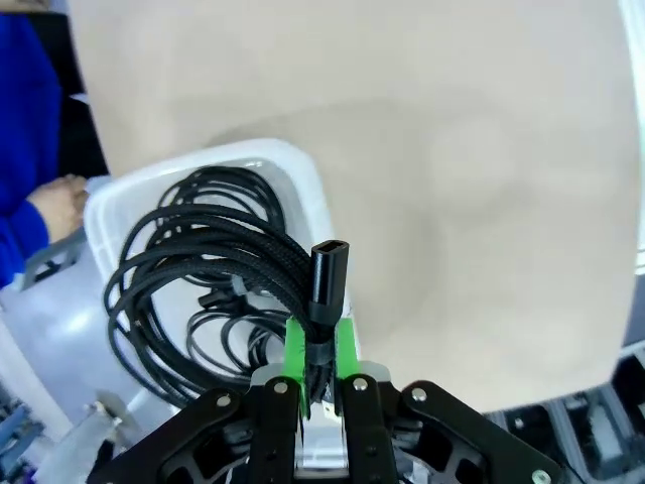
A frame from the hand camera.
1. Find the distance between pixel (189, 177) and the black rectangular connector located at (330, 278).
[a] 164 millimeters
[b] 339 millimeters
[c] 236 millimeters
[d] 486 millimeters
[c] 236 millimeters
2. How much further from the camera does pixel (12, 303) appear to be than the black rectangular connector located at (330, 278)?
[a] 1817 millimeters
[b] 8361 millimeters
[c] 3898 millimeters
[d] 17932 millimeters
[a] 1817 millimeters
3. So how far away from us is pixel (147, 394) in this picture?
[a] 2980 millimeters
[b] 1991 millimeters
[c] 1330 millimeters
[b] 1991 millimeters
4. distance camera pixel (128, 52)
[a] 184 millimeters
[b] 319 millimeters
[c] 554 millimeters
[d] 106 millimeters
[b] 319 millimeters
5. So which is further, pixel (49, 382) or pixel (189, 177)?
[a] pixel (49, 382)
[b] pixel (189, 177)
[a] pixel (49, 382)
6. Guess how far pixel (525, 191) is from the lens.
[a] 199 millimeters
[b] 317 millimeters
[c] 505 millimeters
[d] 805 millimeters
[b] 317 millimeters
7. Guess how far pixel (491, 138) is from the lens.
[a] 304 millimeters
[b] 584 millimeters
[a] 304 millimeters
